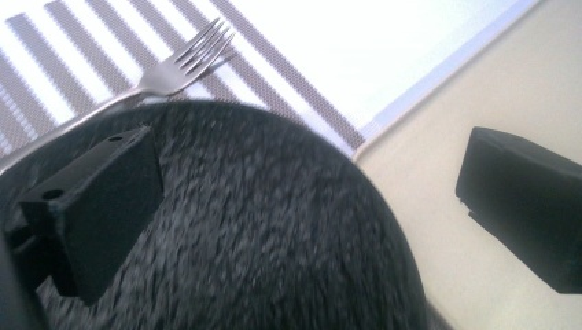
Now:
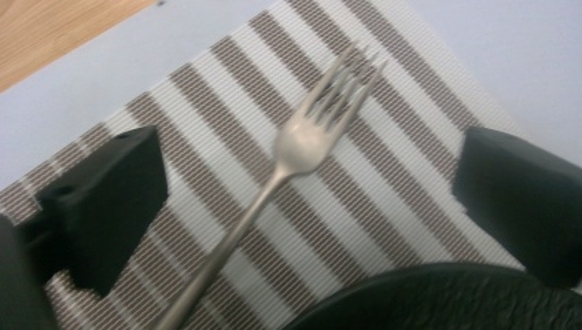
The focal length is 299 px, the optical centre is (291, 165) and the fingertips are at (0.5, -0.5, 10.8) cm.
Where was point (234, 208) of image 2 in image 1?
[87, 102]
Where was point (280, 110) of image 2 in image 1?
[148, 58]
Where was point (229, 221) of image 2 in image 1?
[80, 109]
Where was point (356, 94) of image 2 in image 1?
[212, 59]
